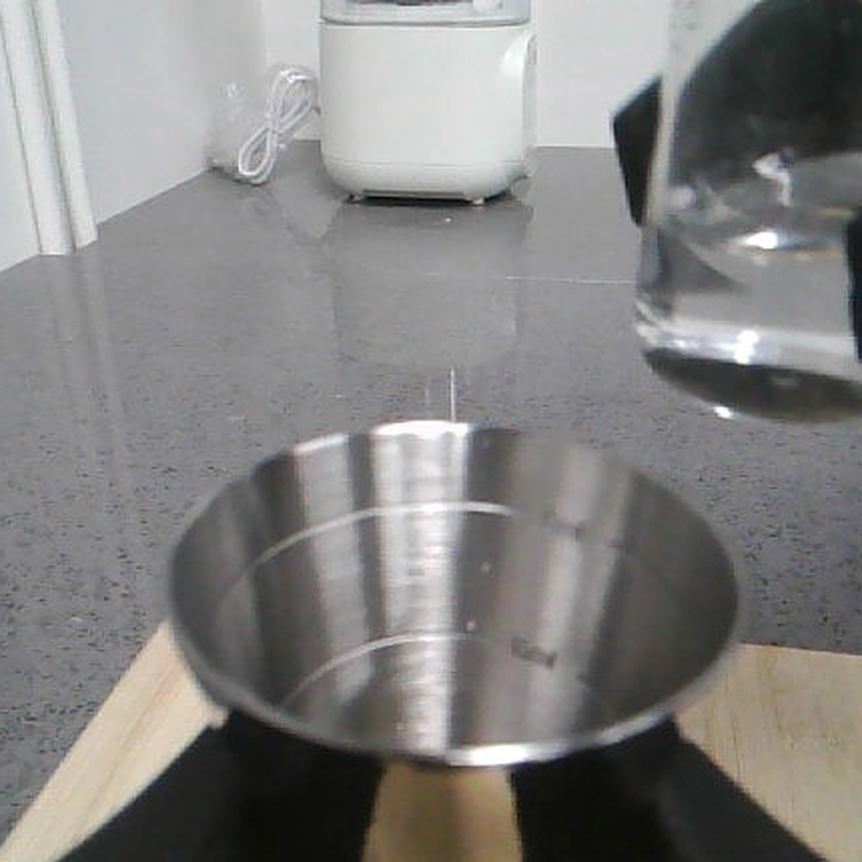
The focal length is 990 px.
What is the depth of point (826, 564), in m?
0.40
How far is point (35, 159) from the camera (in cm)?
78.5
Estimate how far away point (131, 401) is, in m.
0.55
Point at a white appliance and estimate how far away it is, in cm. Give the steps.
Position in the image: (425, 79)
Edge pixels: (323, 101), (534, 101)
Apparent span = 534 - 323 = 211 px
Real span ≈ 20.4 cm
Depth = focal length × real span / apparent span = 990 × 20.4 / 211 = 95.7 cm
